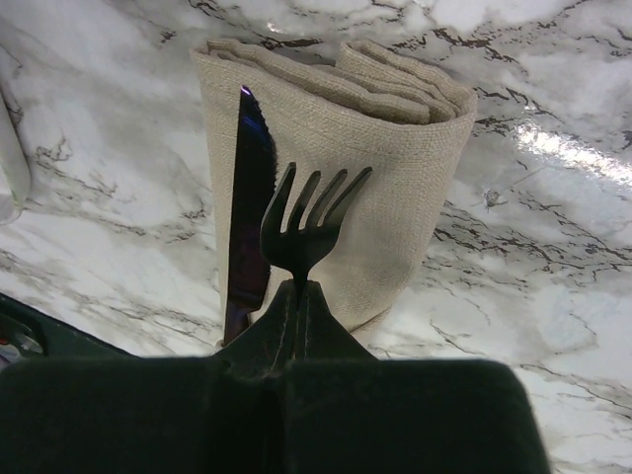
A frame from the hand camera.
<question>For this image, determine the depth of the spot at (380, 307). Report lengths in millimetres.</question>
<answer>162</answer>
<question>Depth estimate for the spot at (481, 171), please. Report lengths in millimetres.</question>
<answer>135</answer>
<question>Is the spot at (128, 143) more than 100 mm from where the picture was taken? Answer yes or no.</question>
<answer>Yes</answer>
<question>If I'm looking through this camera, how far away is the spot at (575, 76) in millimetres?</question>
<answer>109</answer>
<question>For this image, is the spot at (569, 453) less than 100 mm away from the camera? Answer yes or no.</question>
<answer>No</answer>
